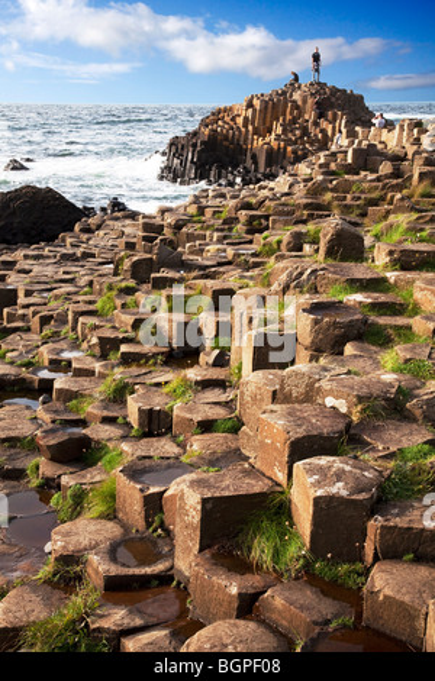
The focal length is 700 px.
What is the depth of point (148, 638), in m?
3.912
